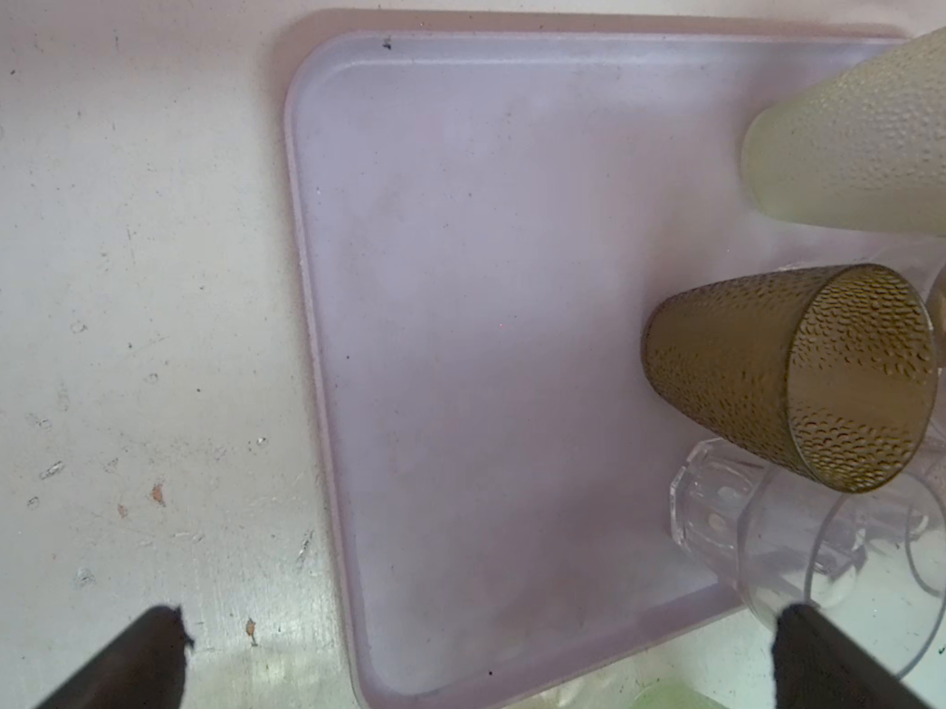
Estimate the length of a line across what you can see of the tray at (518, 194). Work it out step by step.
Actual size ~ 27.7 cm
Edge pixels: (582, 672), (586, 36)
Size in the image = sqrt((586 - 582)**2 + (672 - 36)**2) = 636 px
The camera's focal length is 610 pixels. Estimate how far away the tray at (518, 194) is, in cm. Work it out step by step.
Distance from the camera = focal length * actual size / size in the image = 610 * 27.7 / 636 = 26.6 cm
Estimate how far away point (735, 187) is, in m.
0.31
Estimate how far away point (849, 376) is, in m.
0.22
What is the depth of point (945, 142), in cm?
22.3
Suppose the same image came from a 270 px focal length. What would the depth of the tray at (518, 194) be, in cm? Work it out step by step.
Distance from the camera = focal length * actual size / size in the image = 270 * 27.7 / 636 = 11.8 cm
